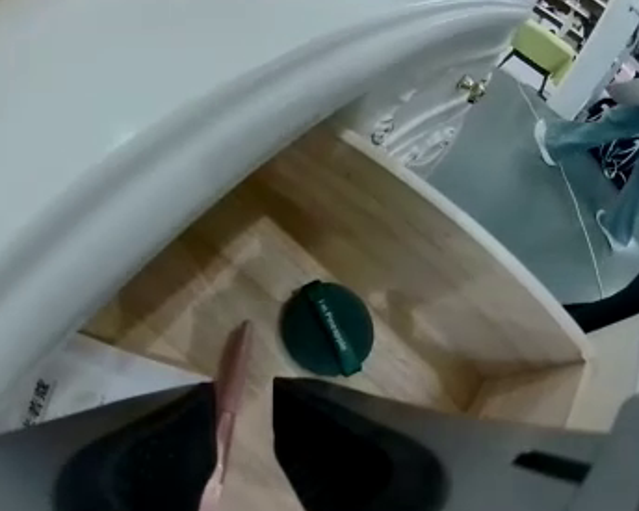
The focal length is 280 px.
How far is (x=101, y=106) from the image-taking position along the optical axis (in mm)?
39

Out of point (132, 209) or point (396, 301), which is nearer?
point (132, 209)

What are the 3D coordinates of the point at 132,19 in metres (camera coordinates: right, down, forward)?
(-0.051, -0.073, 0.056)

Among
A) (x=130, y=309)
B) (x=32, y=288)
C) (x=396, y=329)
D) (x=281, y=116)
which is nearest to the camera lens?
(x=32, y=288)

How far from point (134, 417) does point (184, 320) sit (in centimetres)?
9.9

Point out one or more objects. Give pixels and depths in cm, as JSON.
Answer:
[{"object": "dark green round lid", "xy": [326, 326], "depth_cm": 15.8}, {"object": "thin pinkish strip", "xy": [227, 406], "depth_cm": 13.8}]

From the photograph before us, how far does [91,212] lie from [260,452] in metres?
0.15

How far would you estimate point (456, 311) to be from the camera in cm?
15.5

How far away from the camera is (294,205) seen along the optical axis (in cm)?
19.7

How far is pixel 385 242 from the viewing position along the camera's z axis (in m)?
0.16

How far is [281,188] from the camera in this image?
196mm

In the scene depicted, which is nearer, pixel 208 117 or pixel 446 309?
pixel 208 117

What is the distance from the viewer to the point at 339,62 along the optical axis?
67 millimetres

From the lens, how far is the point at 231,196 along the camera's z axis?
0.20m

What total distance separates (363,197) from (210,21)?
109 millimetres

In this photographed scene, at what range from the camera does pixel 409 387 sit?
0.17 metres

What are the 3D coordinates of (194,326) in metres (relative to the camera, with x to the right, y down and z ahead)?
(-0.073, 0.043, 0.152)

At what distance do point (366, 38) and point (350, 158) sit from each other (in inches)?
2.66
